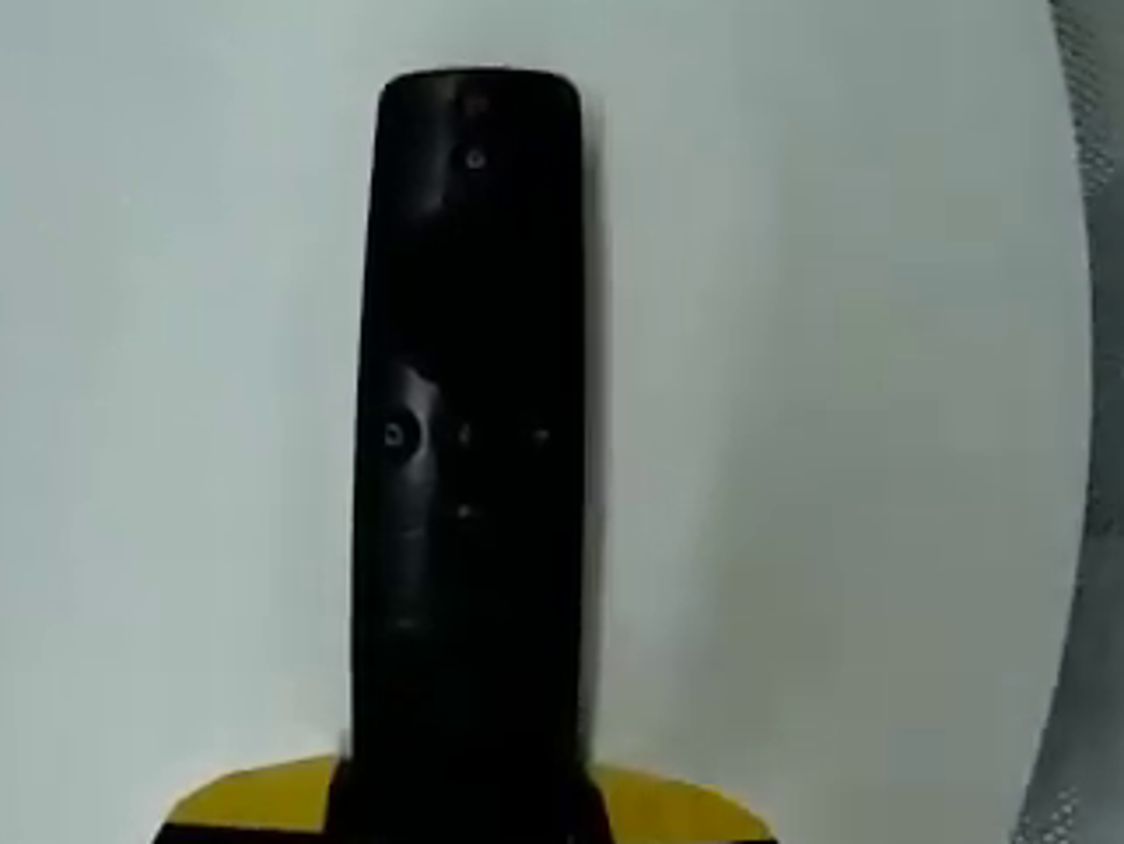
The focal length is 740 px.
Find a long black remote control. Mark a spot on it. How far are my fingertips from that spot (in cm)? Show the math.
Where the fingertips would meet: pixel (466, 687), depth ≈ 12.4 cm
Long black remote control: pixel (477, 274), depth ≈ 10.9 cm
Ahead = object depth − fingertip depth = 10.9 − 12.4 = -1.5 cm
Right of the fingertips ≈ 0.2 cm
Down from the fingertips ≈ -6.9 cm
Straight-line distance = √(ahead² + right² + down²) = √((-1.5)² + 0.2² + (-6.9)²) = 7.1 cm
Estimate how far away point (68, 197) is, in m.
0.139
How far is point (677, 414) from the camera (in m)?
0.129
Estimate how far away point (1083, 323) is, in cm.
12.7
